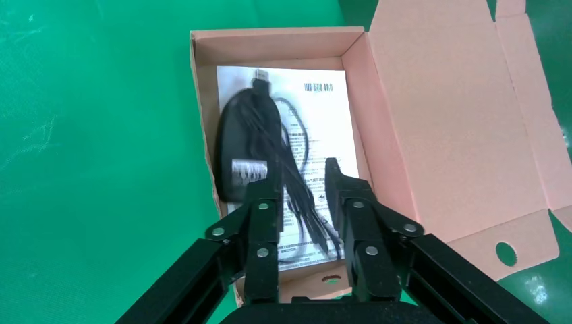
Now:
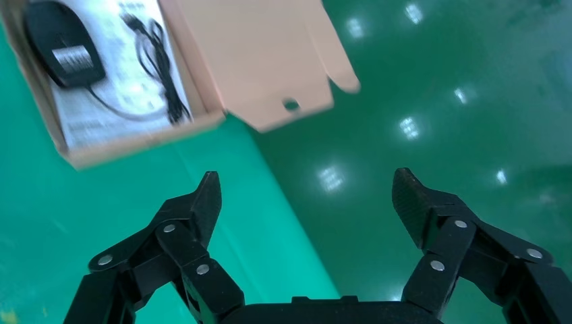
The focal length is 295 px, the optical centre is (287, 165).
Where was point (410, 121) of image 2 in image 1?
out of view
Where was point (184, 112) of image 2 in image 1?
hidden
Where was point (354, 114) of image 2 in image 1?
hidden
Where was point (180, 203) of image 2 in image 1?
on the gripper
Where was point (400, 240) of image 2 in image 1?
out of view
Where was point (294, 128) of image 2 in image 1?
hidden
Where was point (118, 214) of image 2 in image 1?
out of view
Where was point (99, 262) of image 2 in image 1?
on the gripper
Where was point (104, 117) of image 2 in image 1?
hidden
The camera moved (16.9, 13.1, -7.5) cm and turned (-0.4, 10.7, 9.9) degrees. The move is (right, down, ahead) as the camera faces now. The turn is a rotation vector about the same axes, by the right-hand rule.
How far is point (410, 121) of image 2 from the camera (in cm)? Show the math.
In image 1: out of view, so can't triangulate
Depth ≈ 63.1 cm
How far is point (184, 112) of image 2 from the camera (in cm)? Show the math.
In image 1: hidden, so can't triangulate
Depth ≈ 39.7 cm
